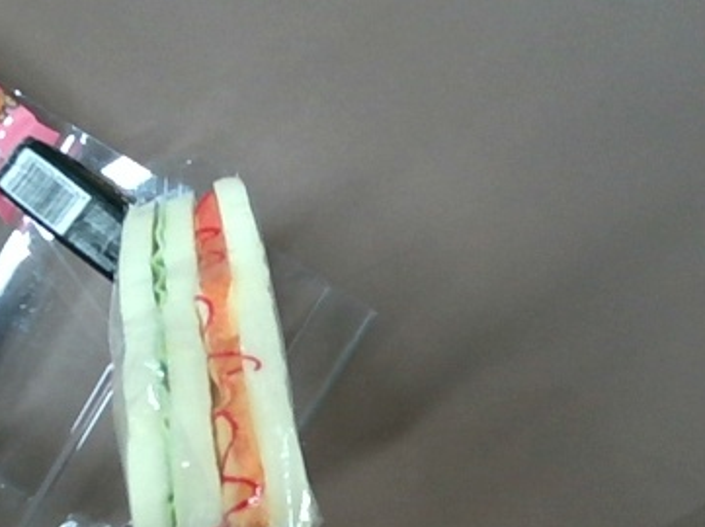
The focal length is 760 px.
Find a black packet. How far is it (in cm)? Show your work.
Pixel: (65, 207)
Endpoints: (49, 232), (94, 173)
Span in the image = √((94 - 49)² + (232 - 173)²) = 74 px
True span ≈ 3.0 cm
Depth = focal length · true span / span in the image = 760 · 3.0 / 74 = 30.8 cm
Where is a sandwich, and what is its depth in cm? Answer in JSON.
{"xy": [211, 389], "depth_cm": 23.0}
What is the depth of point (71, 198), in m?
0.299
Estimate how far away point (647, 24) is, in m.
0.423
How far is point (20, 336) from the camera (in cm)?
44.8
